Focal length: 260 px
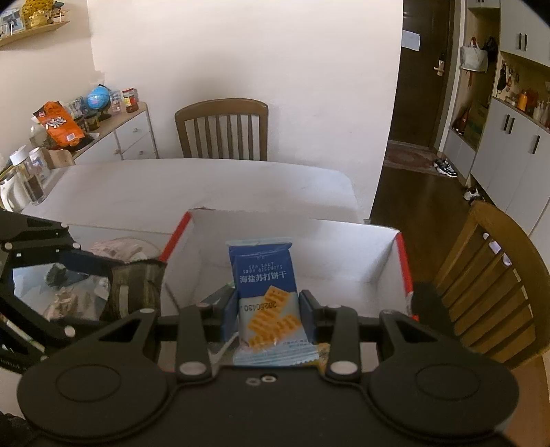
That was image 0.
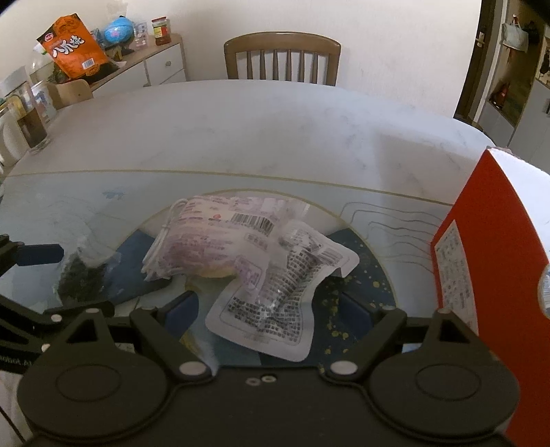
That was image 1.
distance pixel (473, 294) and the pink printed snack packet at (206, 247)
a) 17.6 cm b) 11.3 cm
a
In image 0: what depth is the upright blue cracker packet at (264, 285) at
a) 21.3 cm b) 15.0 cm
b
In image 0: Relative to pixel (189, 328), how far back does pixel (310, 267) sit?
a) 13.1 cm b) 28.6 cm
b
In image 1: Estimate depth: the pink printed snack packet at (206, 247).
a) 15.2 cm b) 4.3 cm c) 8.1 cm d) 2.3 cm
a
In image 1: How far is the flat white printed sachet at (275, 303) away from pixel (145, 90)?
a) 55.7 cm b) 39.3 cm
a
